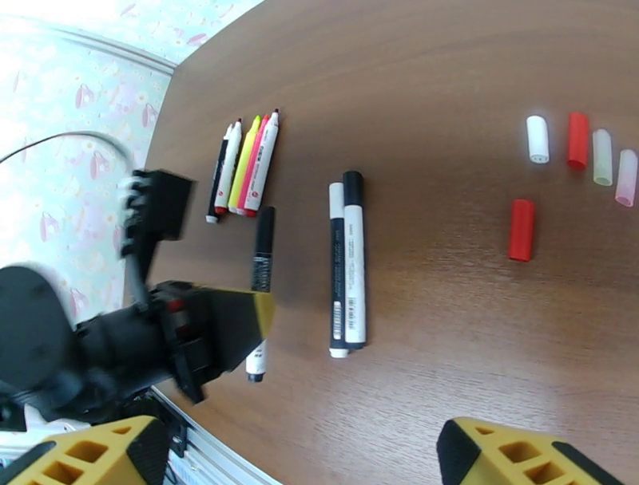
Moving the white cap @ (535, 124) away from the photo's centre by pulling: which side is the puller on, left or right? right
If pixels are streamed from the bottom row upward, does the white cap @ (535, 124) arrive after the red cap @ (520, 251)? yes
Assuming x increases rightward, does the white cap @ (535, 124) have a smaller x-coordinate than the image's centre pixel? no
